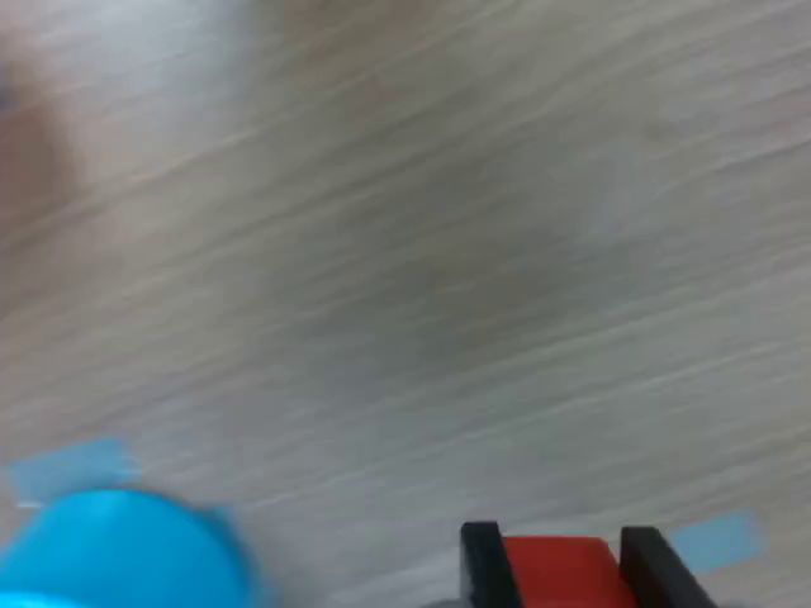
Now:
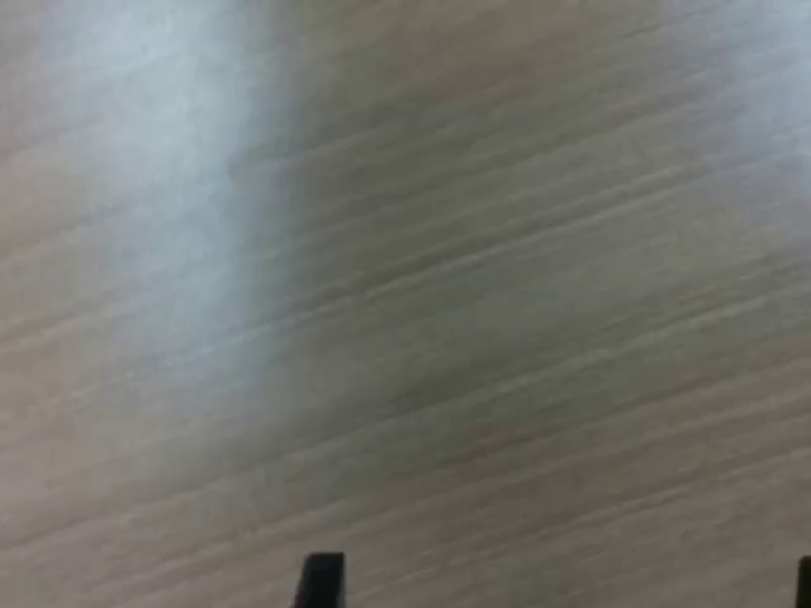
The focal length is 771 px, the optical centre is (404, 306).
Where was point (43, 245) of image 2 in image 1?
out of view
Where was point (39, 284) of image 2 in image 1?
out of view
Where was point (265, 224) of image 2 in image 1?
out of view
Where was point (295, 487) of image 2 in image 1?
out of view
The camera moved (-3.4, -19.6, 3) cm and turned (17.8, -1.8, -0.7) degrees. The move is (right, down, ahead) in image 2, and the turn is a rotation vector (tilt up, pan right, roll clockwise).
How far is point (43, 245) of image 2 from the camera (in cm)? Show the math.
Match in image 1: out of view, so can't triangulate
Depth by eye: about 22.7 cm
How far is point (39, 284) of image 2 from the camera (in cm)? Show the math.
Match in image 1: out of view, so can't triangulate
Depth by eye: about 22.6 cm
